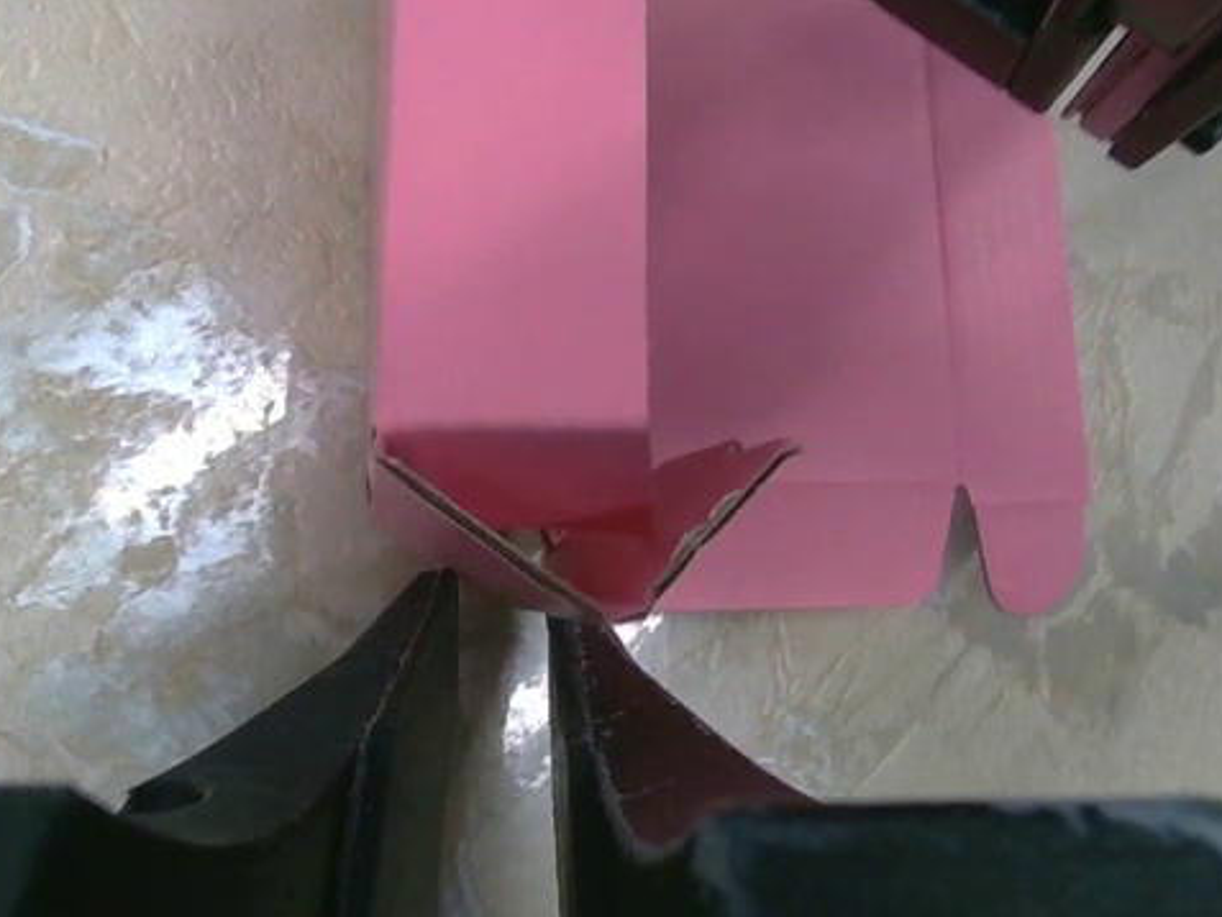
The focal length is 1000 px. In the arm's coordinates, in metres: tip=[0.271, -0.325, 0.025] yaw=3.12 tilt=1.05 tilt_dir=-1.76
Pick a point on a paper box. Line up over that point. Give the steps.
Paper box: at (726, 293)
Going straight down, the gripper lands at: (480, 603)
Gap right in the image ≈ 0.045 m
Gap up in the image ≈ 0.056 m
Image right, in the arm's axes = (cos(yaw), sin(yaw)) = (cos(3.12), sin(3.12)) = (-1.000, 0.022)
Image up, in the arm's axes = (-sin(yaw), cos(yaw)) = (-0.022, -1.000)
Move = gap right × image right + gap up × image up = 0.045 × (-1.000, 0.022) + 0.056 × (-0.022, -1.000) = (-0.046, -0.055) m
Goal = tip + move = (0.271, -0.325) + (-0.046, -0.055) = (0.225, -0.380) m
Length of the move = √((-0.046)² + (-0.055)²) = 0.072 m
Lined up before moving (within 0.02 m)? 0.072 ≥ 0.02, so no
